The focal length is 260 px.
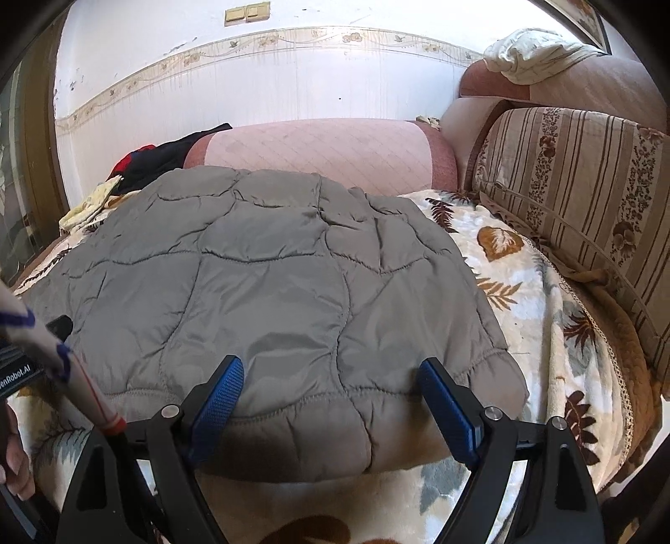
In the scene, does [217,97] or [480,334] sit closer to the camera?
[480,334]

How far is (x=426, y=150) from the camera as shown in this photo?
0.609 m

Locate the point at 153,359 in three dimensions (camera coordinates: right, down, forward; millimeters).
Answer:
(-97, 39, 113)

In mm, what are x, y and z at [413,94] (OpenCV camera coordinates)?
(305, -720, 716)

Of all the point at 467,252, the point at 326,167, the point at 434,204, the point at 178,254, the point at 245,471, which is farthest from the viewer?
the point at 326,167

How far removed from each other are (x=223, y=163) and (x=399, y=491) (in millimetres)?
727

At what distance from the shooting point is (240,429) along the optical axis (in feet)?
0.341

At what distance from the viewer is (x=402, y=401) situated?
0.374ft

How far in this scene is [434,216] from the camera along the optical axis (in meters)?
0.475

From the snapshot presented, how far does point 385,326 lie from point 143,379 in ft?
0.463

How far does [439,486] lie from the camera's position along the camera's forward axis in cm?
12.4

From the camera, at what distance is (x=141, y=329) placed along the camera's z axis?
4.68 inches

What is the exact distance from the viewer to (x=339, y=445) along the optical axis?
0.347ft

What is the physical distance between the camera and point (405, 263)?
0.619 ft

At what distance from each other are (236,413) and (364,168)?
63.3cm

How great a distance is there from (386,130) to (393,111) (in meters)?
0.264

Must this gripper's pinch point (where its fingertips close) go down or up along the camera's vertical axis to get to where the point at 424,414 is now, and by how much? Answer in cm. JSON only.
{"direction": "down", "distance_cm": 2.5}

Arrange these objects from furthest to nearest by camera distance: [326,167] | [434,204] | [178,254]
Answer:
[326,167] → [434,204] → [178,254]

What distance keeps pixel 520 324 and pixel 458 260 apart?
0.437 ft

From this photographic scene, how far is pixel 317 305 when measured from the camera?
14.7 centimetres

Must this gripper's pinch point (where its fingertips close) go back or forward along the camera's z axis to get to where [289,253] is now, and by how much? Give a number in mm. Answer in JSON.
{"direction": "forward", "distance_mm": 39}

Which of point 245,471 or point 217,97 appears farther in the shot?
point 217,97

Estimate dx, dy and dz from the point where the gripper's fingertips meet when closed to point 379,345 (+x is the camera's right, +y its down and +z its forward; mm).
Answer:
(25, -6, 6)

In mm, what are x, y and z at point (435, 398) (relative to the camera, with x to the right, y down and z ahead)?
(42, 44, 90)

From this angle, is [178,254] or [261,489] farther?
[178,254]

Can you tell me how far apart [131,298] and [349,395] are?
0.475 ft

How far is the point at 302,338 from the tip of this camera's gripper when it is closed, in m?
0.020
